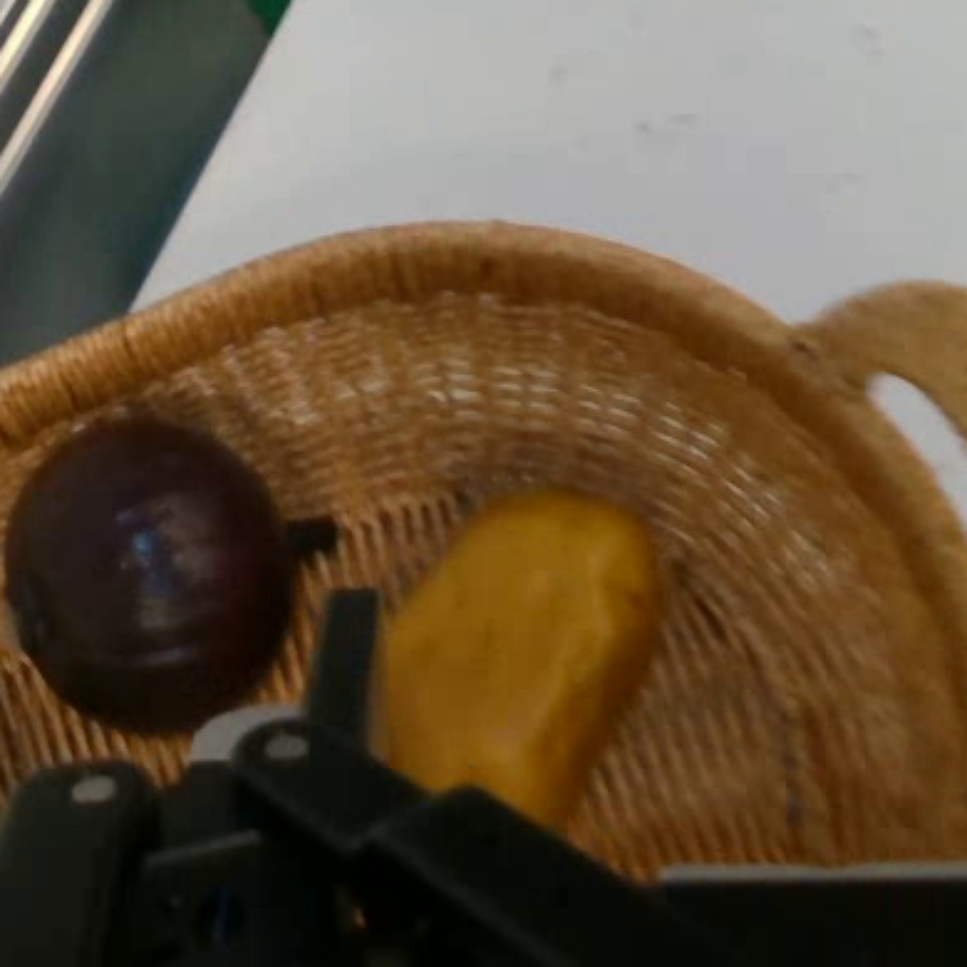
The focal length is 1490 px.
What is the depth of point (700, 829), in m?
0.36
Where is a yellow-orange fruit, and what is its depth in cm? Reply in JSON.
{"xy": [516, 645], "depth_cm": 34.2}
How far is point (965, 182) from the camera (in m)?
0.44
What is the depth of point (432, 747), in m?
0.34
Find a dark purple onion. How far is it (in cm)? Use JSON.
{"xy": [150, 571], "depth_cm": 35.2}
